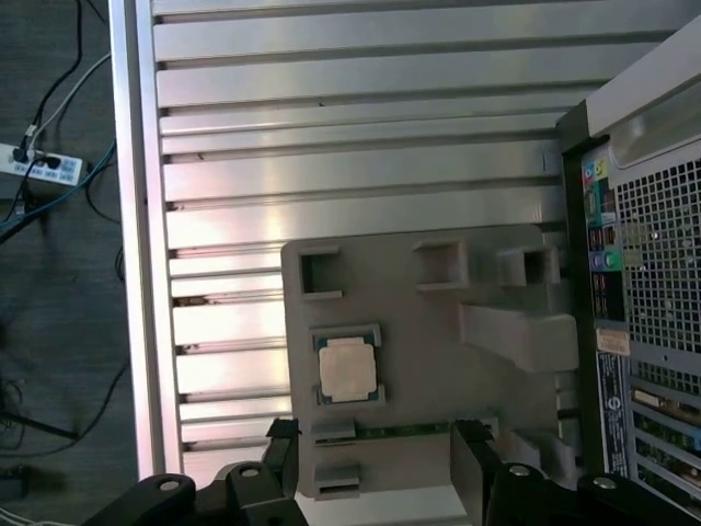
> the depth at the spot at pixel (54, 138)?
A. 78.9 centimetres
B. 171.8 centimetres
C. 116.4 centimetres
C.
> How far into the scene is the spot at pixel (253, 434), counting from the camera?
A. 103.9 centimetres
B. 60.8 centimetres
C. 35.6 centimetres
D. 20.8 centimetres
C.
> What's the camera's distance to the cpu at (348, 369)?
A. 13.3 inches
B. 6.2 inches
A.
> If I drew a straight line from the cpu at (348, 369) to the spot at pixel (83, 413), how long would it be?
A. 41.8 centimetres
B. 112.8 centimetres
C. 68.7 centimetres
B.
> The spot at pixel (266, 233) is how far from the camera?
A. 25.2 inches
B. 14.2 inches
B.
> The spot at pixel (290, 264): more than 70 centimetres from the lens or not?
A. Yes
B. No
B.
